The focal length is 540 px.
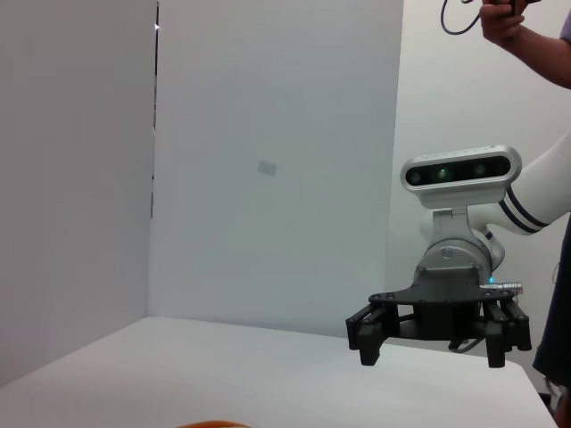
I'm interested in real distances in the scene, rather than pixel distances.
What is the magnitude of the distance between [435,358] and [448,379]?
0.265ft

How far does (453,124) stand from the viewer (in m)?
1.769

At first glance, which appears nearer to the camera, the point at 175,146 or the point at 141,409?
the point at 141,409

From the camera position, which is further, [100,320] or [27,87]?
[100,320]

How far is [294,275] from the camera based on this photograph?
0.905 metres

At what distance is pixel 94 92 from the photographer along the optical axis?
76.2 centimetres

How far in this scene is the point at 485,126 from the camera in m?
1.751

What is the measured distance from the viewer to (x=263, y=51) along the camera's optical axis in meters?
0.879

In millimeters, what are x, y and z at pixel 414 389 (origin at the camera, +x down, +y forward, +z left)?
(213, 674, -166)

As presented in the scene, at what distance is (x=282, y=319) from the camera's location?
91.6cm

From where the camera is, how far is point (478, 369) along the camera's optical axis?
75.5cm

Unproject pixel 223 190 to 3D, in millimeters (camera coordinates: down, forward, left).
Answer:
(-44, 919, 95)

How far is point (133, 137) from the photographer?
34.33 inches

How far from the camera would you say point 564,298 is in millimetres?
942

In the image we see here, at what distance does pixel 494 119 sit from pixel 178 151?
119.7 cm

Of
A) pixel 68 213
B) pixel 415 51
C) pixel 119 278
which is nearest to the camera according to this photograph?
pixel 68 213

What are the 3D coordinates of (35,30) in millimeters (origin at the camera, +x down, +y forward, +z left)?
(-217, 638, 284)

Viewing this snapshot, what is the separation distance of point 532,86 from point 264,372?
4.655 feet

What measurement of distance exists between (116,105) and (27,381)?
40.2cm

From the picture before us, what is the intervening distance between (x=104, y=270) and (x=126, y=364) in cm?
16.7

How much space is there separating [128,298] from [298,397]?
0.389 m

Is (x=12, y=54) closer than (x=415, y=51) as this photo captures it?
Yes

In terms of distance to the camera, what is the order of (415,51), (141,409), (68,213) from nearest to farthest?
(141,409)
(68,213)
(415,51)
